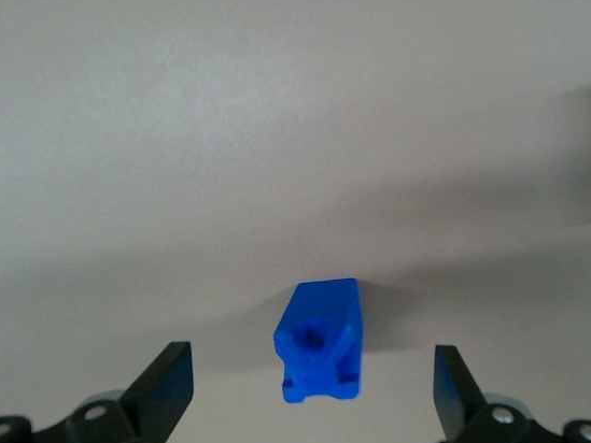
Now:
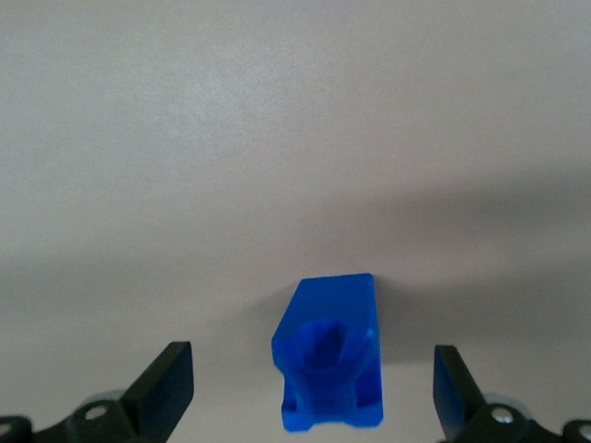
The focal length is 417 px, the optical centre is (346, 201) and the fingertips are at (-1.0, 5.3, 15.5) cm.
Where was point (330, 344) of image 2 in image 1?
[319, 337]
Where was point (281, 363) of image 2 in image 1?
[281, 352]
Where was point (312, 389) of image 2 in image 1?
[305, 371]
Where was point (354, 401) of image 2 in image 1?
[337, 379]
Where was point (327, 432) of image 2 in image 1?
[317, 402]
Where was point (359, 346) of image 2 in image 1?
[340, 339]
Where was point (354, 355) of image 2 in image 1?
[337, 345]
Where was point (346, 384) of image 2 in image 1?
[330, 366]
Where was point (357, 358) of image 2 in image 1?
[339, 347]
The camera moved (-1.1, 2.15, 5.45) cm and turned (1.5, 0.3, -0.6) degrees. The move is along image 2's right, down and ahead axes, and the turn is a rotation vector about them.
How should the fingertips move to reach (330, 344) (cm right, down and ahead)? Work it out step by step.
In image 1: (319, 337)
Lens distortion: small
Without the rotation = (319, 337) rotated by (-1.5, -0.3, 0.6) degrees = (315, 349)
Parallax in x = 315 - 330 = -15 px
Pixels from centre = 315 - 346 = -31 px
Depth = (focal length * move right - pixels from centre * move ahead) / parallax = (417 * (-1.1) - (-31) * 5.45) / (-15) = (-458.7 - (-168.95)) / (-15) = -289.75 / (-15) = 19.3 cm
Right of the camera = (x - centre x) * depth / focal length = (330 - 346) * 19.3 / 417 = -0.7 cm
Down from the camera = (y - centre y) * depth / focal length = (344 - 201) * 19.3 / 417 = 6.6 cm
Offset = (right, down, depth) - fingertips = (-0.7, 6.6, 19.3) - (-1.0, 5.3, 15.5) = (0.3, 1.3, 3.8) cm
Between the fingers? no
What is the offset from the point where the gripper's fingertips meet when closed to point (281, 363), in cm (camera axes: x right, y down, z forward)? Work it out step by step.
In image 1: (281, 352)
Lens distortion: small
Without the rotation = (281, 352) rotated by (-1.5, -0.3, 0.6) degrees = (276, 364)
Parallax in x = 276 - 281 = -5 px, too small to triangulate
Estimated depth: about 17.7 cm
Right of the camera = (x - centre x) * depth / focal length = (281 - 346) * 17.7 / 417 = -2.8 cm
Down from the camera = (y - centre y) * depth / focal length = (363 - 201) * 17.7 / 417 = 6.9 cm
Offset = (right, down, depth) - fingertips = (-2.8, 6.9, 17.7) - (-1.0, 5.3, 15.5) = (-1.8, 1.6, 2.2) cm
Between the fingers? no
